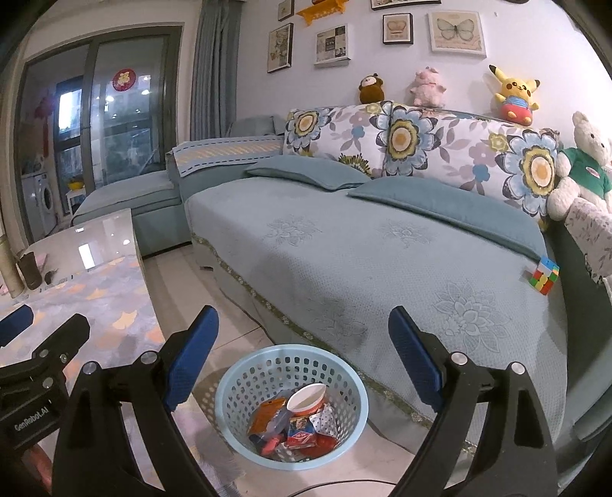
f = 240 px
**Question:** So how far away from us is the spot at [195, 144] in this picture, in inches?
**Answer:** Close to 41.5 in.

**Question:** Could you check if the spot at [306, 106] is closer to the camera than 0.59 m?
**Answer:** No

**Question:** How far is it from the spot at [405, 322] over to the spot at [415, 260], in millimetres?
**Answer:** My estimate is 380 mm.

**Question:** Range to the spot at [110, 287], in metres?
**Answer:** I'd say 0.370 m.

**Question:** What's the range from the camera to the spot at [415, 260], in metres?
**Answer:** It's 0.439 m away.

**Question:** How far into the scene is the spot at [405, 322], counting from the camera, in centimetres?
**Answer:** Close to 10.0 cm.

